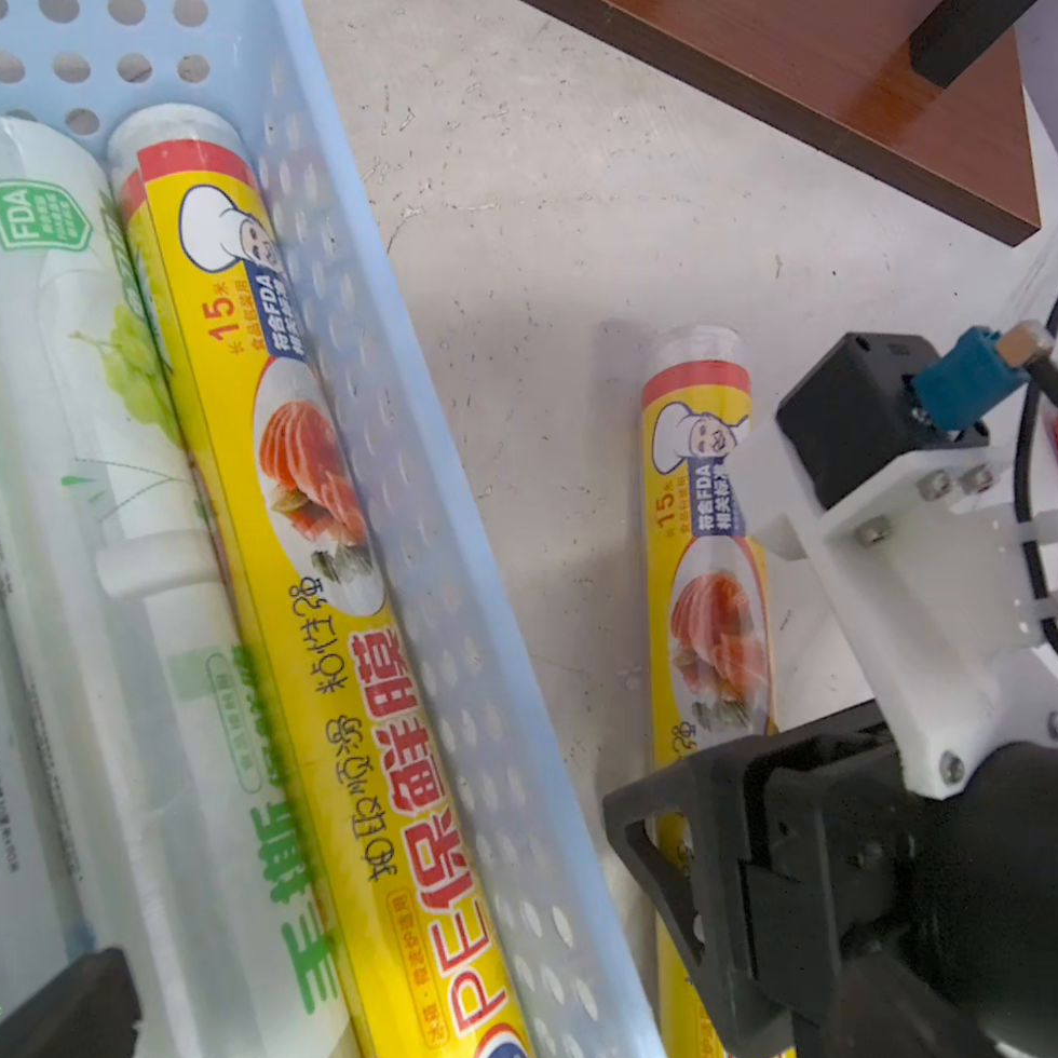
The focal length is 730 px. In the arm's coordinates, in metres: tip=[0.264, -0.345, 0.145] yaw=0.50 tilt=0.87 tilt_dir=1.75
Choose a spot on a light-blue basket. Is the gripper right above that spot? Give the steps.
Light-blue basket: at (68, 36)
Spot straight below the gripper: (373, 939)
Offset right in the picture ≈ -0.090 m
Offset up in the picture ≈ 0.195 m
Picture right, in the arm's axes = (cos(yaw), sin(yaw)) = (cos(0.50), sin(0.50)) = (0.878, 0.479)
Picture up, in the arm's axes = (-sin(yaw), cos(yaw)) = (-0.479, 0.878)
Move = offset right × picture right + offset up × picture up = -0.090 × (0.878, 0.479) + 0.195 × (-0.479, 0.878) = (-0.172, 0.128) m
Target = tip + move = (0.264, -0.345) + (-0.172, 0.128) = (0.092, -0.217) m
Distance to move = √((-0.172)² + 0.128²) = 0.214 m
Lined up (within 0.02 m)? 0.214 ≥ 0.02, so no
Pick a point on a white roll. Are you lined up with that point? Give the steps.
White roll: at (118, 602)
Spot straight below the gripper: (373, 939)
Offset right in the picture ≈ -0.063 m
Offset up in the picture ≈ 0.069 m
Picture right, in the arm's axes = (cos(yaw), sin(yaw)) = (cos(0.50), sin(0.50)) = (0.878, 0.479)
Picture up, in the arm's axes = (-sin(yaw), cos(yaw)) = (-0.479, 0.878)
Move = offset right × picture right + offset up × picture up = -0.063 × (0.878, 0.479) + 0.069 × (-0.479, 0.878) = (-0.088, 0.030) m
Target = tip + move = (0.264, -0.345) + (-0.088, 0.030) = (0.176, -0.315) m
Distance to move = √((-0.088)² + 0.030²) = 0.093 m
Lined up (within 0.02 m)? 0.093 ≥ 0.02, so no
